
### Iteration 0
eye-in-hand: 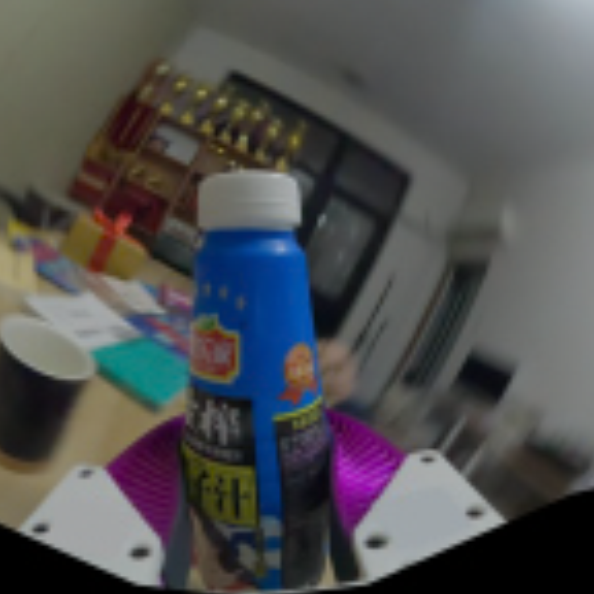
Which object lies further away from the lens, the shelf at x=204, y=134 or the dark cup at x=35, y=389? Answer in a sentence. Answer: The shelf is the farther one.
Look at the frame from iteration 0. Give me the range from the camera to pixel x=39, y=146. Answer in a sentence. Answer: I'd say 1.95 m.

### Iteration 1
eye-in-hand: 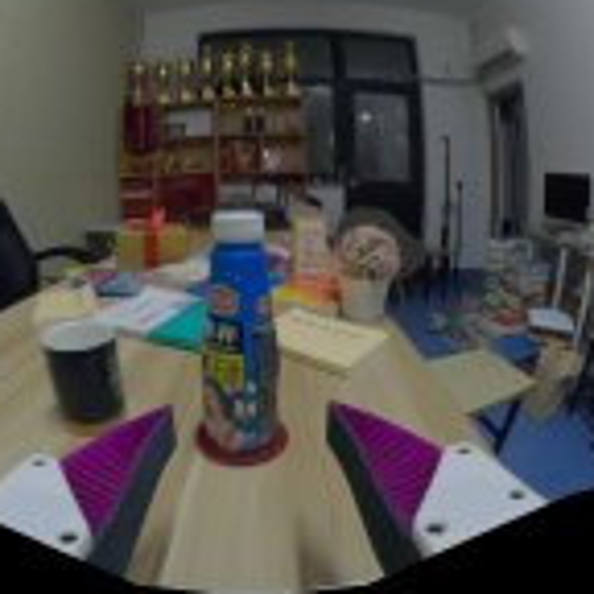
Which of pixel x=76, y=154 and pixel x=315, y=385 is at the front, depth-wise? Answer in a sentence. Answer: That would be pixel x=315, y=385.
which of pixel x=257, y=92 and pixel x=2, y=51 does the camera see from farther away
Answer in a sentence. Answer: It's pixel x=257, y=92.
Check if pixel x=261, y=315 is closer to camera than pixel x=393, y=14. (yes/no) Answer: yes
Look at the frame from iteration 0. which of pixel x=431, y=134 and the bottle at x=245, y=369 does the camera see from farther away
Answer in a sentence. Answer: The farther one is pixel x=431, y=134.
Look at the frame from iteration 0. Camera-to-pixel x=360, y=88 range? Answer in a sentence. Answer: The camera is 3.26 m from pixel x=360, y=88.
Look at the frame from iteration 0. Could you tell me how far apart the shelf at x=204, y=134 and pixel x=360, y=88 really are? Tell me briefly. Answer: Somewhere around 1.69 m.
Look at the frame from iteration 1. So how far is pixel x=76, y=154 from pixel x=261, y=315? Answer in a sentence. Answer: It comes to 2.88 m.
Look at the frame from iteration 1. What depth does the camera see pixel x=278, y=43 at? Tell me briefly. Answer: Looks like 3.07 m.
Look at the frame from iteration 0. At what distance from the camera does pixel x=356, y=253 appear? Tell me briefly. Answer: Estimated at 3.88 m.
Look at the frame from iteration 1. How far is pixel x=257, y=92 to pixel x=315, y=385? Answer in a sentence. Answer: It comes to 3.32 m.
